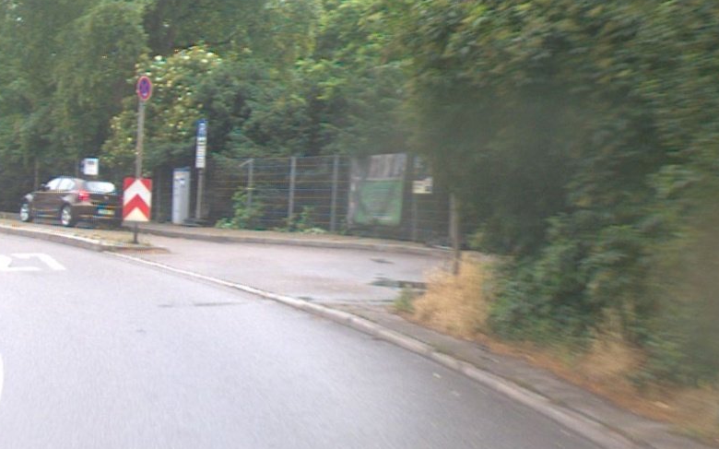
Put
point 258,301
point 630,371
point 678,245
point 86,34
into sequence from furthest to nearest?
point 86,34
point 258,301
point 678,245
point 630,371

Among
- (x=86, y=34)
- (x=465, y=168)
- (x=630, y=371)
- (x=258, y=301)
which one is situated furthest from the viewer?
(x=86, y=34)

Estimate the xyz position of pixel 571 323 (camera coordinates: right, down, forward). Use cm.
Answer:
(173, 77, 1218)

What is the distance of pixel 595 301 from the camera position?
476 inches

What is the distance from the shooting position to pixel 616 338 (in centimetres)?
1098

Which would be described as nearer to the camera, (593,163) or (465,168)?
(593,163)

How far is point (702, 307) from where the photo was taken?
10.2 meters

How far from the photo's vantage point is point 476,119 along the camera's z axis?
13.0 meters

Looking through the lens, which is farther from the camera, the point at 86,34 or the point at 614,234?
the point at 86,34

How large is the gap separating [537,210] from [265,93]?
3288 centimetres

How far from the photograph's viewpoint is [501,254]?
1391 centimetres

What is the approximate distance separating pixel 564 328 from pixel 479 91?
228 centimetres

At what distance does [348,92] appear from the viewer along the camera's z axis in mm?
39329

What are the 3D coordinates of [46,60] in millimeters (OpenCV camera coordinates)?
(-10873, -5445, 51612)

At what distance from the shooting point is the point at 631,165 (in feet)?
37.9

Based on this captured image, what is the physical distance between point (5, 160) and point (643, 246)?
4669 centimetres

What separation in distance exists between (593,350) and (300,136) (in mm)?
29513

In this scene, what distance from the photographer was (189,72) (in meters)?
46.4

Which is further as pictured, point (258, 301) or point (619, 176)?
point (258, 301)

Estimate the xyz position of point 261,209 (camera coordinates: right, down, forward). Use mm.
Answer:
(-2805, -414, 42544)

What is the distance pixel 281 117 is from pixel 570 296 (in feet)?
97.6

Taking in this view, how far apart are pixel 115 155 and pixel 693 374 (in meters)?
39.4

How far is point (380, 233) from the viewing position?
115ft
